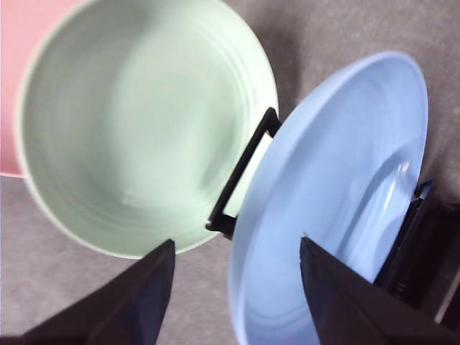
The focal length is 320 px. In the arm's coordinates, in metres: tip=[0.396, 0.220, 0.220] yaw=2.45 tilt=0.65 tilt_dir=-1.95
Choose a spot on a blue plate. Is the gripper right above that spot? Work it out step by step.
Blue plate: at (338, 194)
Spot straight below the gripper: (238, 249)
Gap right in the picture ≈ 0.046 m
Gap up in the picture ≈ 0.035 m
Picture right, in the arm's axes = (cos(yaw), sin(yaw)) = (cos(2.45), sin(2.45)) = (-0.770, 0.638)
Picture up, in the arm's axes = (-sin(yaw), cos(yaw)) = (-0.638, -0.770)
Move = gap right · picture right + gap up · picture up = 0.046 · (-0.770, 0.638) + 0.035 · (-0.638, -0.770) = (-0.058, 0.002) m
New position = tip + move = (0.396, 0.220) + (-0.058, 0.002) = (0.338, 0.222) m
Length of the move = √((-0.058)² + 0.002²) = 0.058 m
Lined up (within 0.02 m)? 0.058 ≥ 0.02, so no
